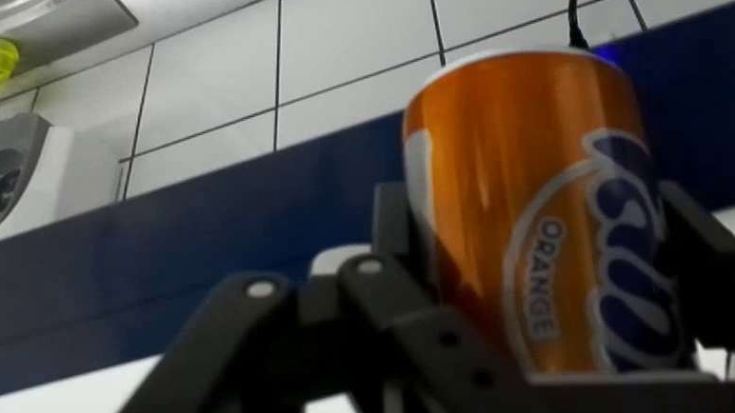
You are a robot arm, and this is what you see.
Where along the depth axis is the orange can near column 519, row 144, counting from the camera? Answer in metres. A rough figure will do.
about 0.14 m
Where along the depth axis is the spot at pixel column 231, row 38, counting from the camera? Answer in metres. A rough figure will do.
about 0.91 m
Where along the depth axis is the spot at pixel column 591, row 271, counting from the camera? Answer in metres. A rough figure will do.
about 0.13 m
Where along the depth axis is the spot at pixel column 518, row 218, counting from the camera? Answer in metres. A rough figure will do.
about 0.13 m
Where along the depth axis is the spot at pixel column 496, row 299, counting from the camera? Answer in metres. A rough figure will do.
about 0.13 m
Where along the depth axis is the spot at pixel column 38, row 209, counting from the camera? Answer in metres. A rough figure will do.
about 0.74 m
